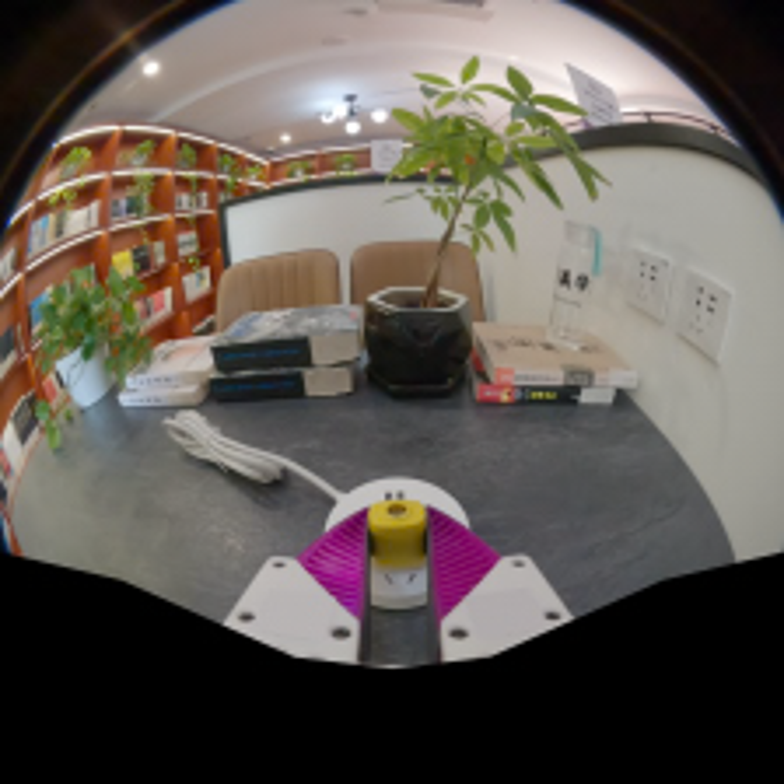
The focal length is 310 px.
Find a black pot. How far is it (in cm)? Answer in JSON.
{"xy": [411, 348], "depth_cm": 33.8}
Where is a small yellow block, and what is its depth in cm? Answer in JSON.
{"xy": [397, 526], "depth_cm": 13.0}
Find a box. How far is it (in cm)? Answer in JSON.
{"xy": [320, 337], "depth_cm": 36.0}
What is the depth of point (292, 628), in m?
0.061
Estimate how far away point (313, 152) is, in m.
3.374
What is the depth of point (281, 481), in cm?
27.1
